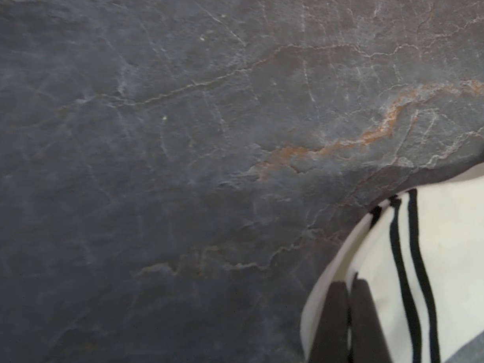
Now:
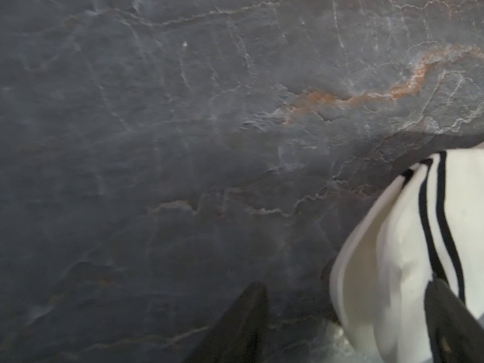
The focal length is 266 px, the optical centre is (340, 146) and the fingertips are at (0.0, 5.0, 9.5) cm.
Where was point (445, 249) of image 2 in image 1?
[418, 285]
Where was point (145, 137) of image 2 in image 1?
[129, 207]
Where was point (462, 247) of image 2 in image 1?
[436, 283]
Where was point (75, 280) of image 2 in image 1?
[65, 346]
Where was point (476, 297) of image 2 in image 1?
[450, 333]
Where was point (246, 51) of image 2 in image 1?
[221, 117]
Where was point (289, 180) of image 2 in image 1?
[264, 234]
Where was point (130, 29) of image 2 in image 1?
[115, 110]
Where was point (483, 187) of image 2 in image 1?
[459, 224]
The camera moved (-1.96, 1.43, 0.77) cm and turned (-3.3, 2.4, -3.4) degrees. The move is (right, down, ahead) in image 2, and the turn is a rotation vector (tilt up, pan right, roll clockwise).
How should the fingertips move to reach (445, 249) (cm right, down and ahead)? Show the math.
In image 1: (418, 285)
Lens distortion: small
With the camera's turn undone = (418, 285) rotated by (3.3, -2.4, 3.4) degrees = (396, 269)
Disparity in x = 396 - 445 = -49 px
Pixels from centre = 396 - 340 = 56 px
Depth = (focal length * move right - pixels from centre * move ahead) / disparity = (266 * (-1.96) - 56 * 0.77) / (-49) = (-521.36 - 43.12) / (-49) = -564.48 / (-49) = 11.5 cm
Right of the camera ~ 4.5 cm
Down from the camera ~ 4.2 cm
Offset = (right, down, depth) - fingertips = (4.5, 4.2, 11.5) - (0.0, 5.0, 9.5) = (4.5, -0.8, 2.0) cm
If I closed now, would that point be between the fingertips? no
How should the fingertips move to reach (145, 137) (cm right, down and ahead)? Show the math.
In image 1: (129, 207)
Lens distortion: small, but non-square pixels can throw off triangulation
Depth by eye ~ 9.4 cm
Right of the camera = (x - centre x) * depth / focal length = (145 - 340) * 9.4 / 266 = -6.9 cm
Down from the camera = (y - centre y) * depth / focal length = (137 - 146) * 9.4 / 266 = -0.3 cm
Offset = (right, down, depth) - fingertips = (-6.9, -0.3, 9.4) - (0.0, 5.0, 9.5) = (-6.9, -5.3, -0.1) cm
If I closed now, would that point be between the fingertips? no
